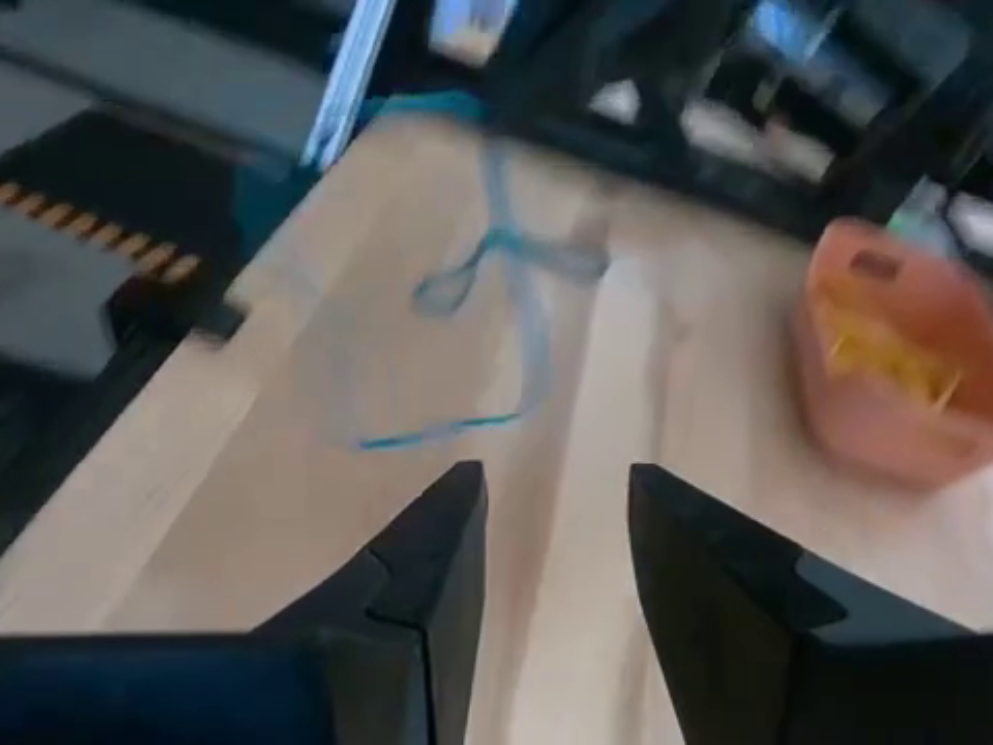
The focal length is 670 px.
Input: How far do the arm's fingertips sit from the orange basket at [917, 414]? Roughly is fine.
Output: Approx. 28 cm.
